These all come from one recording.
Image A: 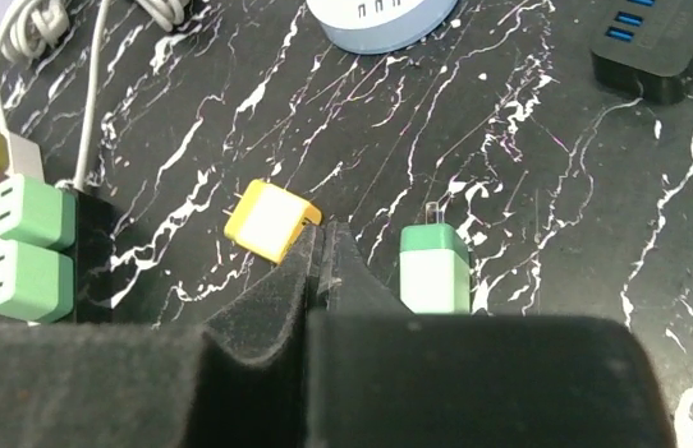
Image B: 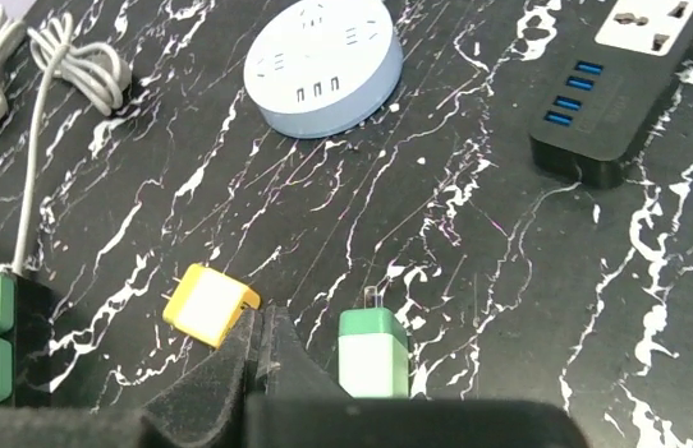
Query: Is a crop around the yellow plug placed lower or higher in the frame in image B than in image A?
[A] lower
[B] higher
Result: [A]
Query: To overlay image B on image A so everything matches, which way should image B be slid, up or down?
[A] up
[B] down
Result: [A]
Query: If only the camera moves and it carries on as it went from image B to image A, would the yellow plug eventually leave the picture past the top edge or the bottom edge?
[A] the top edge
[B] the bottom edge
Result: [A]
